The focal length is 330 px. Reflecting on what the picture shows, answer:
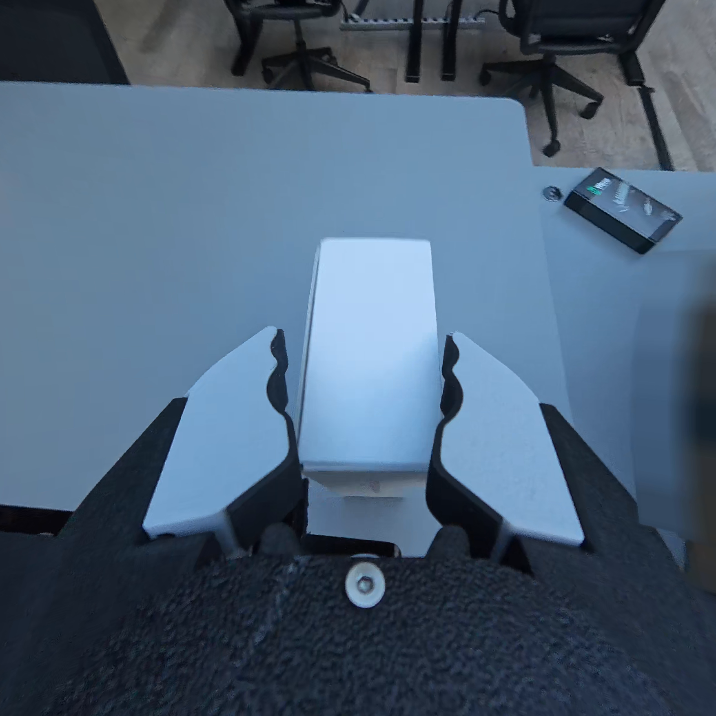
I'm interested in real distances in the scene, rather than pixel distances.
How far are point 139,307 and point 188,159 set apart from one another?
0.738 feet

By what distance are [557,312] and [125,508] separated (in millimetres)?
513

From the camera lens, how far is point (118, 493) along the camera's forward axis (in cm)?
6.6

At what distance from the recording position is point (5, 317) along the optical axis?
365 millimetres

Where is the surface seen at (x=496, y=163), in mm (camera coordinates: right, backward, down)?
(180, -420, -251)

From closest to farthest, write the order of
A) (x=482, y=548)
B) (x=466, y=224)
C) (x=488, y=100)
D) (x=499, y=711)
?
(x=499, y=711) → (x=482, y=548) → (x=466, y=224) → (x=488, y=100)

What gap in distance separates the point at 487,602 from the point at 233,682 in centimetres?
3.4

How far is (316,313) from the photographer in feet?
0.46

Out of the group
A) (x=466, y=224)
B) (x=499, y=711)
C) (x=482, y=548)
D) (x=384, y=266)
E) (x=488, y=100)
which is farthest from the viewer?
(x=488, y=100)

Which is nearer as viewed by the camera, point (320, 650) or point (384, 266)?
point (320, 650)

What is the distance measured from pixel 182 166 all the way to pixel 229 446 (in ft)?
1.63

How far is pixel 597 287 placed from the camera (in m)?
0.46

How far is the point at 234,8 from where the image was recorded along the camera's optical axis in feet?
4.46

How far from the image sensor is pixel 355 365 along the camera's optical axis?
13.0 cm

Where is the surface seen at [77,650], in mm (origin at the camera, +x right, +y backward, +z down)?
(-38, -46, 40)

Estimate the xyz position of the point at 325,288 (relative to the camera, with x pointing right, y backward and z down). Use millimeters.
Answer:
(-14, -147, -31)

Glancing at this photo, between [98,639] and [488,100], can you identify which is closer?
[98,639]

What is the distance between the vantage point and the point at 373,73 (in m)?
1.96

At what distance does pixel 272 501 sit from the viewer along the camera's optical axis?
0.222 ft

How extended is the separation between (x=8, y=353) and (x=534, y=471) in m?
0.48

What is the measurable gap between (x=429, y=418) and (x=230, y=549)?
77 millimetres

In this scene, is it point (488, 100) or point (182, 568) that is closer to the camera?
point (182, 568)

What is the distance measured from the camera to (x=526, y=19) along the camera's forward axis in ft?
4.18
